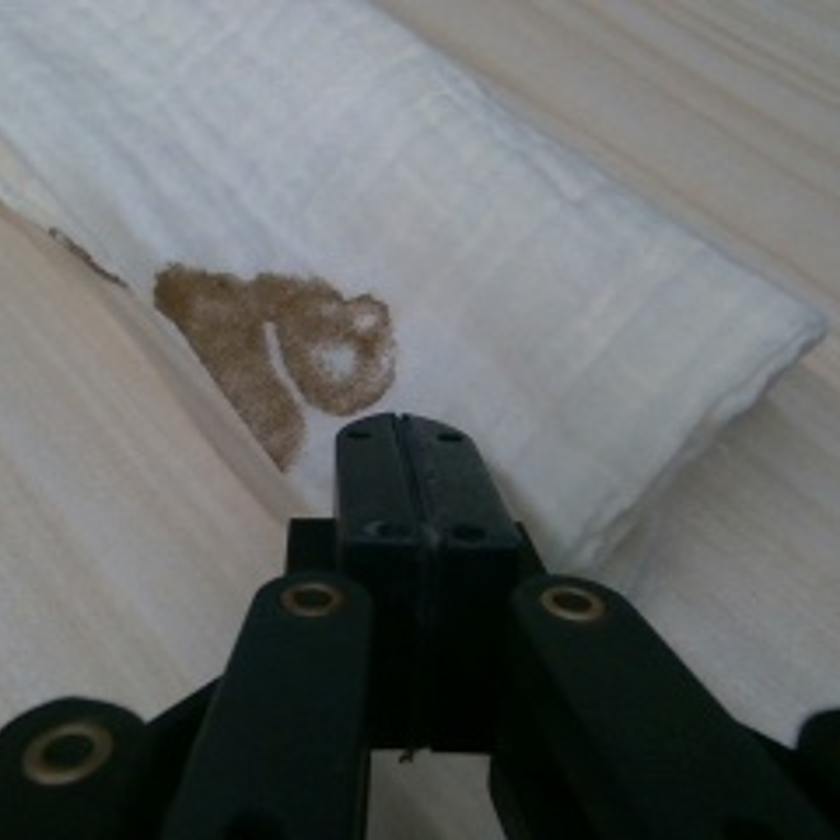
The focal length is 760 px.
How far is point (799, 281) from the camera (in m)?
0.13
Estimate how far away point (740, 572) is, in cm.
11.3
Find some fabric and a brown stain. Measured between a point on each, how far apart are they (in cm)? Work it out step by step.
Fabric: at (390, 260), depth ~ 12.2 cm
Brown stain: at (334, 330), depth ~ 11.8 cm
Difference in the image plane ~ 1.5 cm
Depth difference = 12.2 - 11.8 = 0.4 cm
Total distance = sqrt(difference in the image plane**2 + depth difference**2) = sqrt(1.5**2 + 0.4**2) = 1.6 cm
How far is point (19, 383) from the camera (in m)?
0.14
